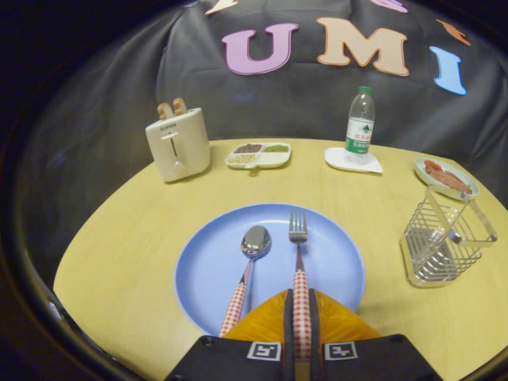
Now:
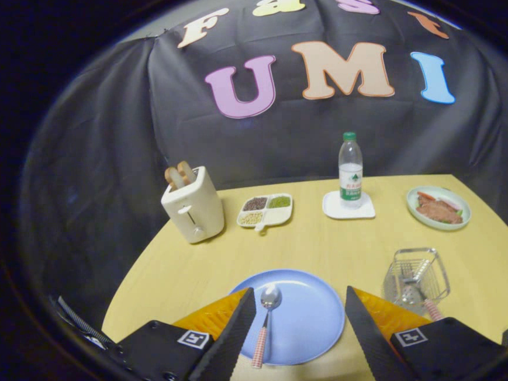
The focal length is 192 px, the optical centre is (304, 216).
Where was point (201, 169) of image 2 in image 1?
[196, 109]
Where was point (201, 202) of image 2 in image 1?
[189, 133]
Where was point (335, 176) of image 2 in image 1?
[337, 141]
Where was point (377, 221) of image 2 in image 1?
[385, 178]
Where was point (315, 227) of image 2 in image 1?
[315, 174]
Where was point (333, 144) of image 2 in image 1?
[340, 111]
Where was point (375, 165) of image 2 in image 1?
[381, 136]
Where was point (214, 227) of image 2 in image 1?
[197, 164]
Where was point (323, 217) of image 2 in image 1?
[324, 166]
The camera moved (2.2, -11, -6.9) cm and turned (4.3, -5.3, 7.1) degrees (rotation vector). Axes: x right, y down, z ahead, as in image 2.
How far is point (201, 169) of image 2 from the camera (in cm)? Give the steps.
Match in image 1: (196, 109)
Lens distortion: too large to triangulate
Depth ≈ 50.3 cm
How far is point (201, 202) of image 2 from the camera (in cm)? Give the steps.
Match in image 1: (189, 133)
Lens distortion: too large to triangulate
Depth ≈ 42.4 cm
